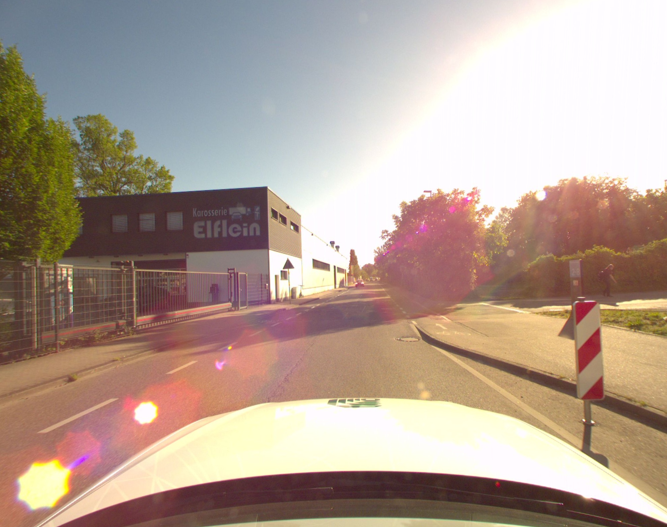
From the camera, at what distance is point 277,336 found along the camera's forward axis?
31.0 ft

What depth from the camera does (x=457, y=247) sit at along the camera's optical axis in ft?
71.4

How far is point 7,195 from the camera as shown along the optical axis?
7.16 metres

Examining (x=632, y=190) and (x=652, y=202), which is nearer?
(x=652, y=202)

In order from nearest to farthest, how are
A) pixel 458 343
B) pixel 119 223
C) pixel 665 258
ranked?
pixel 458 343
pixel 665 258
pixel 119 223

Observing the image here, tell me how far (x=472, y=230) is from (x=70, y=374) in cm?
2087

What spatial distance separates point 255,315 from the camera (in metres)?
16.2

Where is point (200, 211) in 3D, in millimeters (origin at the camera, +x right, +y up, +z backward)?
(-9502, 3688, -23858)

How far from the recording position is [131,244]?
2439 cm

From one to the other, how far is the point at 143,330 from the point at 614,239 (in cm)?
4860

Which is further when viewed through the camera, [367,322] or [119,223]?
[119,223]

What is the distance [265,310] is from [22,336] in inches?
453

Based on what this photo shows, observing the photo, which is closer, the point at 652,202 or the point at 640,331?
the point at 640,331

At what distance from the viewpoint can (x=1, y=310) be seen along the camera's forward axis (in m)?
7.68

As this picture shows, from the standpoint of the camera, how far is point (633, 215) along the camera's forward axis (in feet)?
129

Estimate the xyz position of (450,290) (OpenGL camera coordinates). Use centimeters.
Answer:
(813, -188, -2176)

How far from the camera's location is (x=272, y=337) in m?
9.33

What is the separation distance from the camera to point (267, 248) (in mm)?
23032

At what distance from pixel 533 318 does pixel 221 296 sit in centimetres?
1945

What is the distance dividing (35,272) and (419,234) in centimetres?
2330

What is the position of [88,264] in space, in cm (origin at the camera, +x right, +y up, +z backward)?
(-630, -5, -865)

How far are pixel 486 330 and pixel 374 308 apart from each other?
8.40 m

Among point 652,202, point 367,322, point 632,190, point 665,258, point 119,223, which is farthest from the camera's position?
point 632,190
